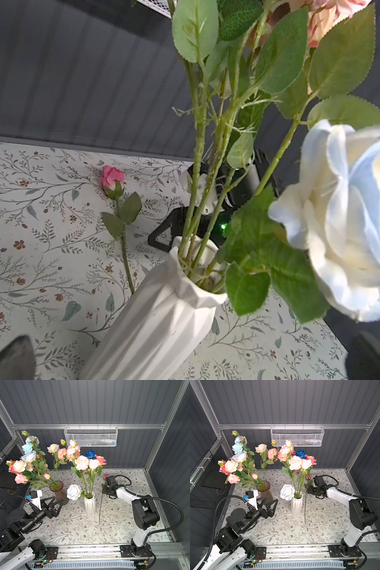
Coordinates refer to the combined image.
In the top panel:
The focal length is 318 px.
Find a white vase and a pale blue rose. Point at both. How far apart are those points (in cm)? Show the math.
White vase: pixel (154, 329), depth ~ 28.6 cm
Pale blue rose: pixel (370, 220), depth ~ 11.9 cm
Gap in the image plane ~ 15.3 cm
Depth gap = 28.6 - 11.9 = 16.7 cm
Total distance = sqrt(gap in the image plane**2 + depth gap**2) = sqrt(15.3**2 + 16.7**2) = 22.6 cm
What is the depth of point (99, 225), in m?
0.598
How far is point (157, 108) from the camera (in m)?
0.842
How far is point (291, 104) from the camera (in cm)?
23.8
